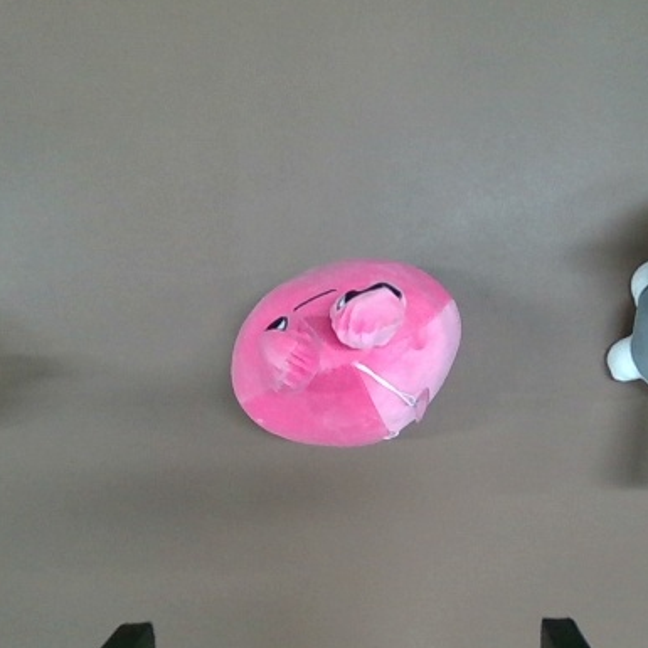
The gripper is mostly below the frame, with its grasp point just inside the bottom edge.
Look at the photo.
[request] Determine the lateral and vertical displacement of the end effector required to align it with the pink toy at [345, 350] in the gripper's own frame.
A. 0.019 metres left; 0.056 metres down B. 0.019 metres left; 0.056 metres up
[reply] B.
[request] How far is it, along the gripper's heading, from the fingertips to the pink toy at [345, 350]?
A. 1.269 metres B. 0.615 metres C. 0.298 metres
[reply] C.
